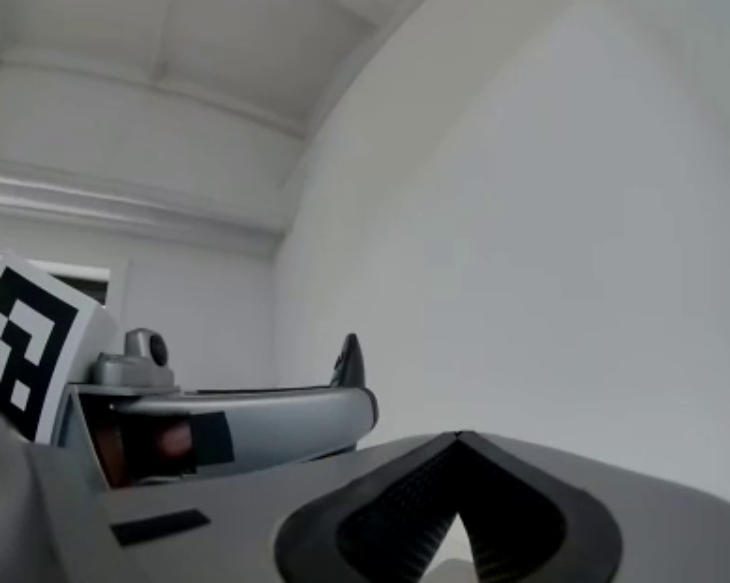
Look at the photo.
[request] please estimate depth for the spot at pixel (x=336, y=175)
Use centimetres. Number only.
[reply] 120.6
[request] please estimate depth for the spot at pixel (x=548, y=267)
Use centimetres. Number only.
[reply] 37.6
[request] please estimate depth for the spot at pixel (x=650, y=94)
Use centimetres. Number only.
[reply] 22.9
[request] please estimate depth for the spot at pixel (x=366, y=175)
Use centimetres. Number only.
[reply] 95.9
